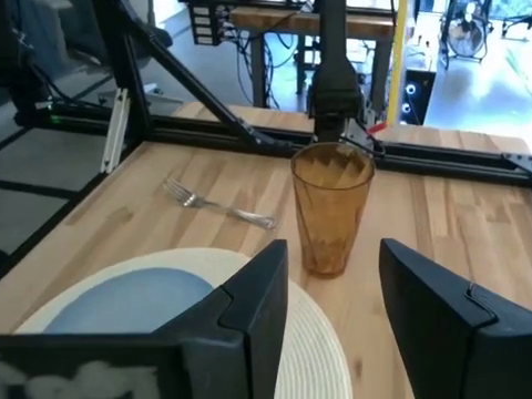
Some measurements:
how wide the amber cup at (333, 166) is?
7.1 cm
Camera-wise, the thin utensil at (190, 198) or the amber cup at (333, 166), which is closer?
the amber cup
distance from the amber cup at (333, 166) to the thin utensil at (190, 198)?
26.6 cm
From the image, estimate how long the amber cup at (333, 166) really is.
16.7 cm
